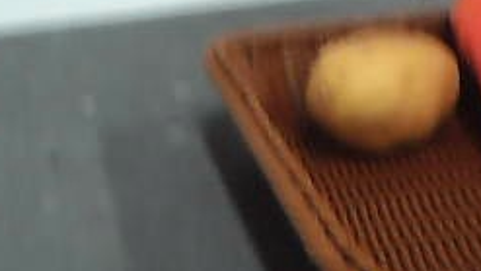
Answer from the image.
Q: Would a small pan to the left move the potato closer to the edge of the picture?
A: yes
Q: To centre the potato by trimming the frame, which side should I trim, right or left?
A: left
